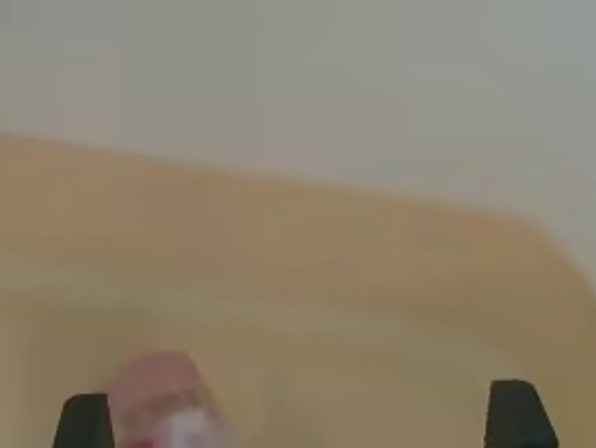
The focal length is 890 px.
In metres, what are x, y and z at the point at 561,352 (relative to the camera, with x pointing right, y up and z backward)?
(0.113, -0.055, -0.383)

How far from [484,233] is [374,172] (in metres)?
0.054

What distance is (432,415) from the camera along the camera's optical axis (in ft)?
1.201

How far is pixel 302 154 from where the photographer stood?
1.202ft

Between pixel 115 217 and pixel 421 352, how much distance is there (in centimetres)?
14.7

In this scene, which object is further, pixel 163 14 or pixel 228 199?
pixel 228 199

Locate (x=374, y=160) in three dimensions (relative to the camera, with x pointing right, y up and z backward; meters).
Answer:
(0.031, 0.026, -0.364)

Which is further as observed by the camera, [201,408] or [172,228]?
[172,228]

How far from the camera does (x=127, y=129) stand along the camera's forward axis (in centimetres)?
36.9

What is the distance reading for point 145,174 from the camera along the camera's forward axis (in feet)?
1.238

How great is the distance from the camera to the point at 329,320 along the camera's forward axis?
15.49 inches

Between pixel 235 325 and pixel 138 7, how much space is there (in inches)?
5.62

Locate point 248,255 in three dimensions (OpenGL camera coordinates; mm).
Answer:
(-22, -14, -396)

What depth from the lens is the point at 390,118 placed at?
1.146 ft

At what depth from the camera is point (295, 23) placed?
0.326m

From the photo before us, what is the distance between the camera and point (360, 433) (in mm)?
359

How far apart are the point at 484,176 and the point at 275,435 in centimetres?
13.5

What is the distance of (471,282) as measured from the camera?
15.42 inches

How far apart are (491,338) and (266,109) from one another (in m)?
0.142

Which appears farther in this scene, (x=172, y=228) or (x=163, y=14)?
(x=172, y=228)
